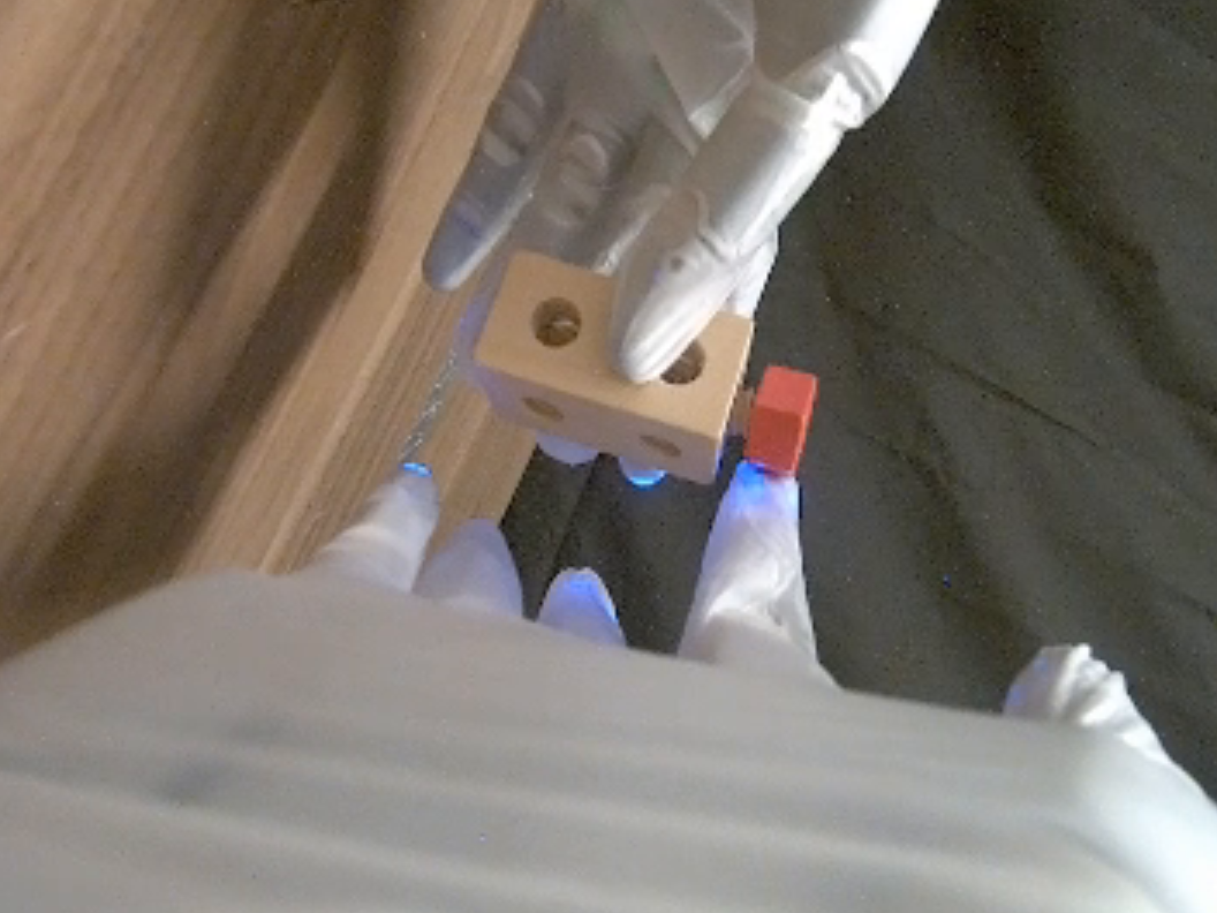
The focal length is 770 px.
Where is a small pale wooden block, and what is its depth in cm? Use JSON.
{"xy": [658, 423], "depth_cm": 18.3}
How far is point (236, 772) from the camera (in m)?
0.063
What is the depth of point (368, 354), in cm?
31.0
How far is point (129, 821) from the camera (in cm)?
5.7
